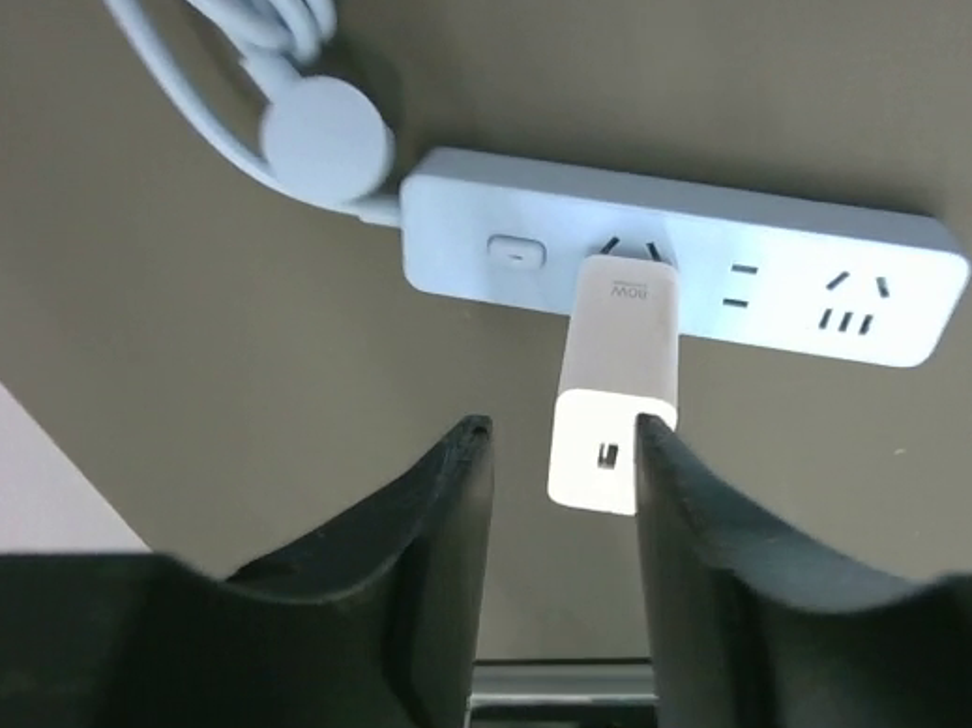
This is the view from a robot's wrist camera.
wondering how long the white cube-shaped adapter is
Tell me briefly. -> Along its longest axis, the white cube-shaped adapter measures 7.5 centimetres.
Report the depth value at the white cube-shaped adapter. Tell me briefly. -> The white cube-shaped adapter is at a depth of 18.8 centimetres.
Set the gripper width for the white cube-shaped adapter: how wide is it? Tell me briefly. -> The white cube-shaped adapter is roughly 3.0 centimetres across.
